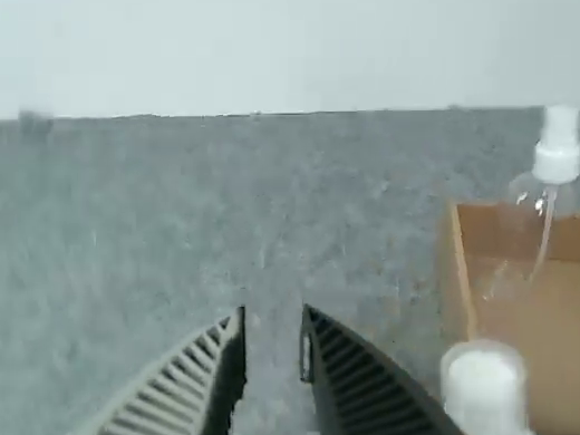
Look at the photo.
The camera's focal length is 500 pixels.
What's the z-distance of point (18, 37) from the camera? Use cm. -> It's about 43.1 cm away.
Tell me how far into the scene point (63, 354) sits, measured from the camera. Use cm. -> 31.9 cm, roughly.
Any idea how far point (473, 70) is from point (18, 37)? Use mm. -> roughly 401 mm
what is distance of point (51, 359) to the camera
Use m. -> Roughly 0.316 m.
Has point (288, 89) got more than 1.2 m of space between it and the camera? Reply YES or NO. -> NO.
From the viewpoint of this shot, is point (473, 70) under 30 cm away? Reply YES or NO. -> NO.
